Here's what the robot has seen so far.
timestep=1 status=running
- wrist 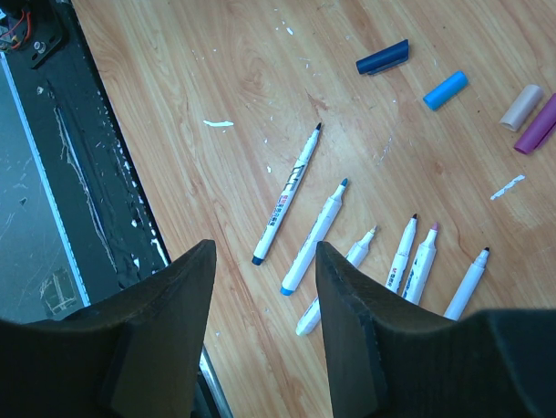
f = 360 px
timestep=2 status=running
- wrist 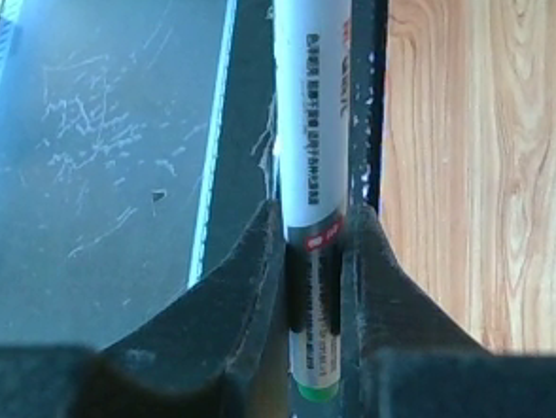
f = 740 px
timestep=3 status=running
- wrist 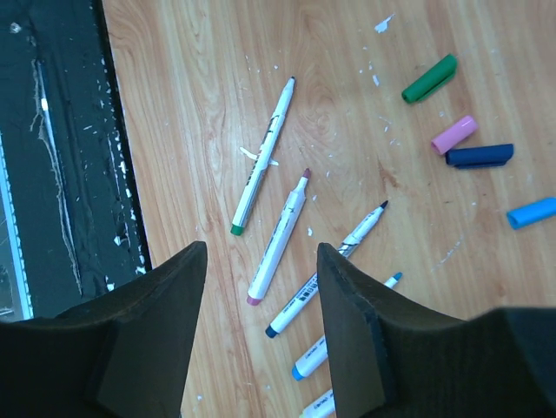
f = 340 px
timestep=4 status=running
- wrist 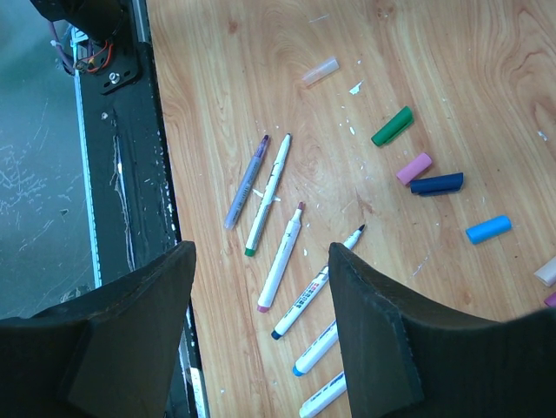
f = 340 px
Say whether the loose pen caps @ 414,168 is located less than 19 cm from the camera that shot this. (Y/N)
N
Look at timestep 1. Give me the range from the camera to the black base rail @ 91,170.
The black base rail @ 91,170 sits about 40.7 cm away.
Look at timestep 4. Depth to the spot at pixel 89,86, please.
The spot at pixel 89,86 sits about 47.0 cm away.
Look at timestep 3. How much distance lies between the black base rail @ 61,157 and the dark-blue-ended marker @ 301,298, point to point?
roughly 24.6 cm
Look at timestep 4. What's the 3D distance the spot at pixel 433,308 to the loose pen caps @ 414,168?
~23.4 cm
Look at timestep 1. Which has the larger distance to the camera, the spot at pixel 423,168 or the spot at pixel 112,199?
I'd go with the spot at pixel 112,199.
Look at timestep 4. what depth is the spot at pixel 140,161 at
I'd say 42.0 cm.
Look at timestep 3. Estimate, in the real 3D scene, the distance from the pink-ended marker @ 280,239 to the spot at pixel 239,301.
~6.2 cm
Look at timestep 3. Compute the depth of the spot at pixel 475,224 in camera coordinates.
Roughly 24.1 cm.
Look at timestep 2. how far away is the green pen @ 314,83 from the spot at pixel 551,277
It's about 22.8 cm.
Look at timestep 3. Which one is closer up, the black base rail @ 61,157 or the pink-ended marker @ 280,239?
The pink-ended marker, by the look of it.
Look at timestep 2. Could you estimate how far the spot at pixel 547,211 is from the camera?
It's about 30.1 cm away.
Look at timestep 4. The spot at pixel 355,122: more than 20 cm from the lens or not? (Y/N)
Y
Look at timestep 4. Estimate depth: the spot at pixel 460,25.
30.3 cm.
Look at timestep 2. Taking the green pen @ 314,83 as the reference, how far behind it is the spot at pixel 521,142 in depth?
Around 22.3 cm, I think.
